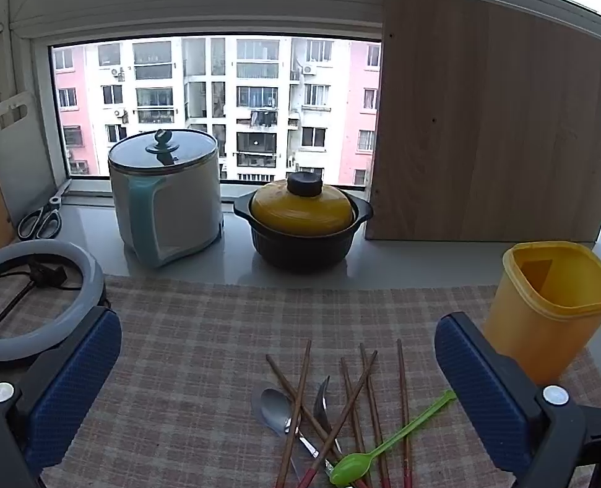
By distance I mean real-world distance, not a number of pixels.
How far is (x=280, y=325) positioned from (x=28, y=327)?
1.075 ft

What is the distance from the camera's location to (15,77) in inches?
19.77

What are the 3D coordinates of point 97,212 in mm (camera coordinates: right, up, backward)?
(-378, 53, -638)

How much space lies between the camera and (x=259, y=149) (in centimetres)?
69.3

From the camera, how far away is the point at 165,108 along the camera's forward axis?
638 millimetres

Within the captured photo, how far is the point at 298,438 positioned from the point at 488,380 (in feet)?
0.98

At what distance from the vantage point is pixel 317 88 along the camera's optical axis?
0.63 m

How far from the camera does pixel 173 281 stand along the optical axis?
507 millimetres

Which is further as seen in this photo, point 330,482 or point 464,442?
point 464,442

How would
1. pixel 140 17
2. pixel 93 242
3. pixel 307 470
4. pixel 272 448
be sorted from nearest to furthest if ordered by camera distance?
pixel 307 470 → pixel 272 448 → pixel 140 17 → pixel 93 242

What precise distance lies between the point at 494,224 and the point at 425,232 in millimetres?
138

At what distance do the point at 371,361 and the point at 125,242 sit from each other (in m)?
0.40

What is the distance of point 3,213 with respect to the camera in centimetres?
50.7

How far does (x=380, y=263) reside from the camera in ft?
1.90

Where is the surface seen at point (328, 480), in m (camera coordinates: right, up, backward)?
(0.029, -0.216, -0.299)

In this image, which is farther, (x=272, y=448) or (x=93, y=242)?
(x=93, y=242)

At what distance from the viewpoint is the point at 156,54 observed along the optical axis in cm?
57.8
